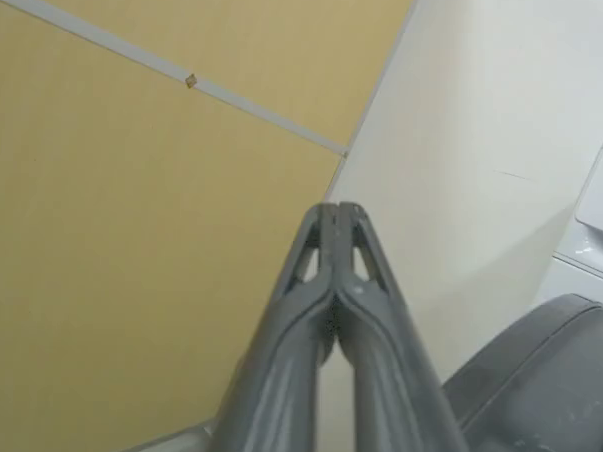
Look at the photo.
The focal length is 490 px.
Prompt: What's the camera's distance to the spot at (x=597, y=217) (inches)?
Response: 17.5

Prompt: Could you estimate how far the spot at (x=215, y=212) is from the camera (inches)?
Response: 35.6

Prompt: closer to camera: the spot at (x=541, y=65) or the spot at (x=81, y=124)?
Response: spot at (x=81, y=124)

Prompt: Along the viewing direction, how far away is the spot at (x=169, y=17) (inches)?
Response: 26.3

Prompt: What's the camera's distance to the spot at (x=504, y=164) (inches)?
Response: 38.8

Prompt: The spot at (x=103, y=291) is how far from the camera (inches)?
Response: 31.4

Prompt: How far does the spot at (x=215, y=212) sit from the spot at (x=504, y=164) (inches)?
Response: 23.3

